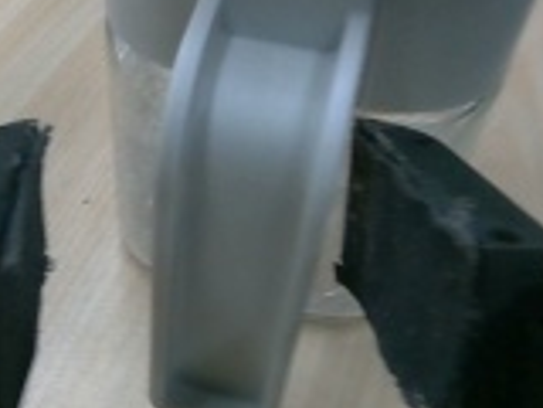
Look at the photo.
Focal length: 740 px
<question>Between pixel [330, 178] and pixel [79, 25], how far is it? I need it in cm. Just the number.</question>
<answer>16.4</answer>
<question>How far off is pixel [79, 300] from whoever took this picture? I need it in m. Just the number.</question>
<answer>0.168</answer>
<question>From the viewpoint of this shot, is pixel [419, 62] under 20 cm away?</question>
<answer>yes</answer>
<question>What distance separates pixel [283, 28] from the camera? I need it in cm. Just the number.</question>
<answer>9.4</answer>
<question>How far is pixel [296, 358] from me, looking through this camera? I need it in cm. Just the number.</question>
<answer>16.7</answer>
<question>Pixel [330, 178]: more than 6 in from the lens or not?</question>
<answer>no</answer>
